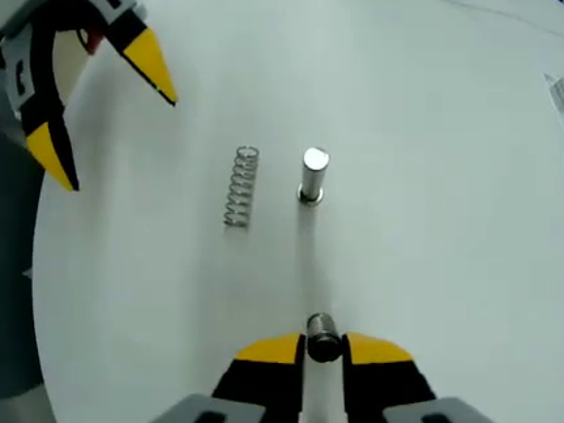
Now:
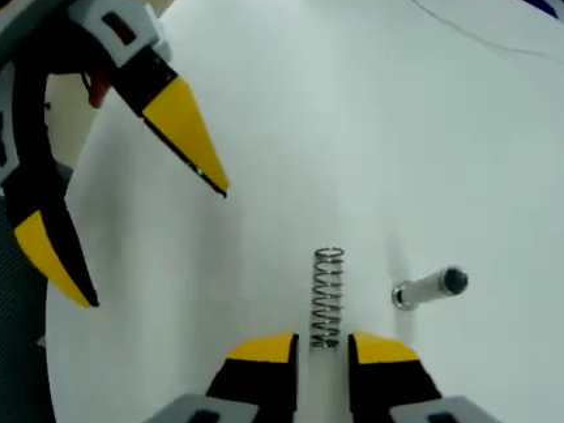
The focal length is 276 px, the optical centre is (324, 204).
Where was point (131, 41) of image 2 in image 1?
[117, 6]
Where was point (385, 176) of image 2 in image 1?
[311, 98]
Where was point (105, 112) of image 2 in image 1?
[96, 55]
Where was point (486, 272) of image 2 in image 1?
[394, 184]
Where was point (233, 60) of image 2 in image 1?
[206, 10]
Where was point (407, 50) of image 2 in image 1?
[362, 1]
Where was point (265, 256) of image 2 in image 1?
[206, 153]
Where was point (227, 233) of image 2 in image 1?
[182, 137]
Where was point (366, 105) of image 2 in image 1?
[308, 44]
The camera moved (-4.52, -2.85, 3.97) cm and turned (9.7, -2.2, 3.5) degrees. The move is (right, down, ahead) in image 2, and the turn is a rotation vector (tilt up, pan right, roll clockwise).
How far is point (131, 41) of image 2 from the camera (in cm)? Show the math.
Match in image 1: (117, 6)
Lens distortion: too large to triangulate
Depth by eye ≈ 7.6 cm
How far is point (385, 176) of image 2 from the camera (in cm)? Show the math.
Match in image 1: (311, 98)
Lens distortion: too large to triangulate
Depth by eye ≈ 17.4 cm
